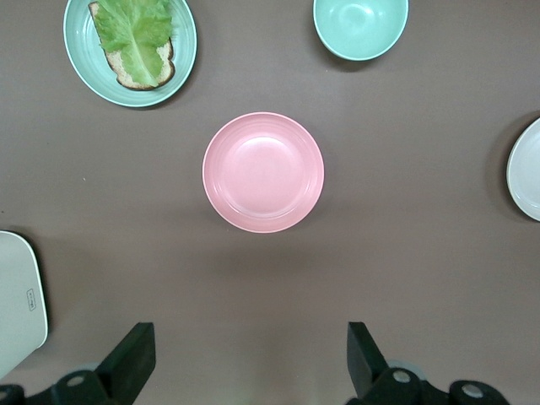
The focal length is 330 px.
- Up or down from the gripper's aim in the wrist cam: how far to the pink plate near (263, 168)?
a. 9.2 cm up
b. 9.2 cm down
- a. 9.2 cm up
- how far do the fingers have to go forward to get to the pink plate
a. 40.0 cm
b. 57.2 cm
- a. 40.0 cm
